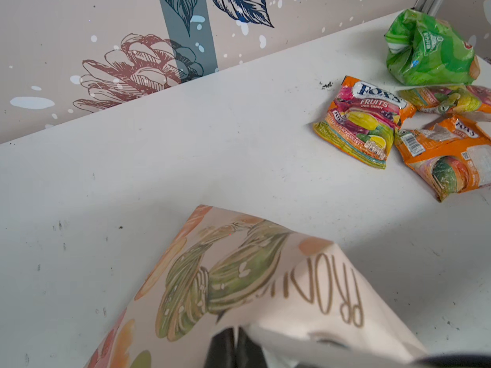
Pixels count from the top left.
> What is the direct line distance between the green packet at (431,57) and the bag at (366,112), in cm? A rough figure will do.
Looks like 16 centimeters.
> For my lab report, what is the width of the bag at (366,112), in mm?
115 millimeters wide.
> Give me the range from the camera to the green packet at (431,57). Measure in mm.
Roughly 470 millimeters.
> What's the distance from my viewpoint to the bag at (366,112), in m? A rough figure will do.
Estimated at 0.45 meters.
